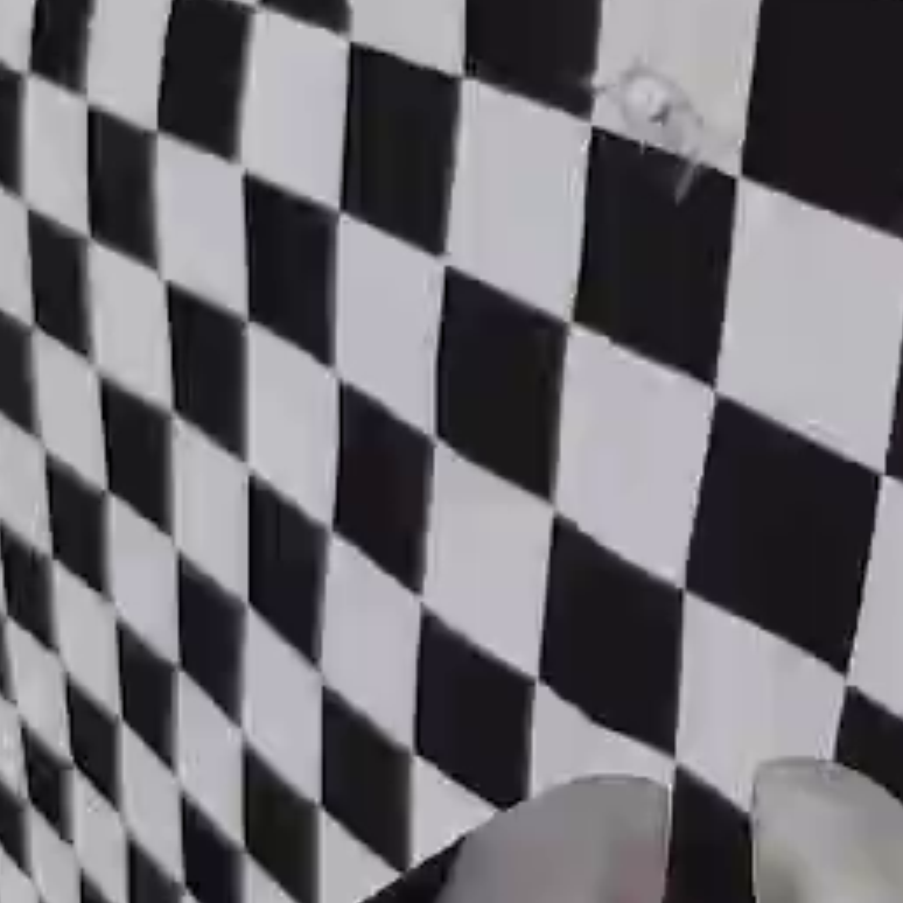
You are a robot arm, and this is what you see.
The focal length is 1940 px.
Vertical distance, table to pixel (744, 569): 0 inches
